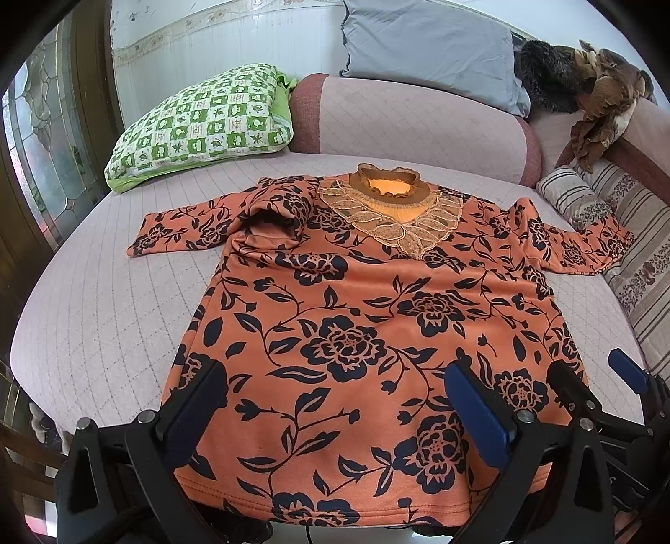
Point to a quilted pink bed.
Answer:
(109, 301)

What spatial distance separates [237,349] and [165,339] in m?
0.092

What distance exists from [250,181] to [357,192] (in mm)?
224

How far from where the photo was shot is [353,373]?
0.706 ft

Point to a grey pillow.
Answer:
(431, 45)

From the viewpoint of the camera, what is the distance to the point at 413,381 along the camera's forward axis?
208 millimetres

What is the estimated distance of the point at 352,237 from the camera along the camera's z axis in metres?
0.356

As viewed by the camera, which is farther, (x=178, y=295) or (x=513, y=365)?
(x=178, y=295)

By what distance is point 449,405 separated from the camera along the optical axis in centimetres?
19.2

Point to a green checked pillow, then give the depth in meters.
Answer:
[201,121], 0.455 meters

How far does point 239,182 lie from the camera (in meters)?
0.481

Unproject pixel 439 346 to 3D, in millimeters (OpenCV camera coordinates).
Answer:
(102, 59, 229)

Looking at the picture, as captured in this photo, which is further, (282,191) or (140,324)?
(282,191)

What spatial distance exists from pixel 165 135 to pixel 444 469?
0.756 metres

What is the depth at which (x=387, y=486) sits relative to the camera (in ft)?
0.502

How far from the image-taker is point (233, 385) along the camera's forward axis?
0.204 m

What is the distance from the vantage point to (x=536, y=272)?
0.303 meters

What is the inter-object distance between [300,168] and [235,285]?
0.368 meters

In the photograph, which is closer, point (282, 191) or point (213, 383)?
point (213, 383)

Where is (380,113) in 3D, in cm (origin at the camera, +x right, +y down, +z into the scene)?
(12.7, -45.8, 56.8)
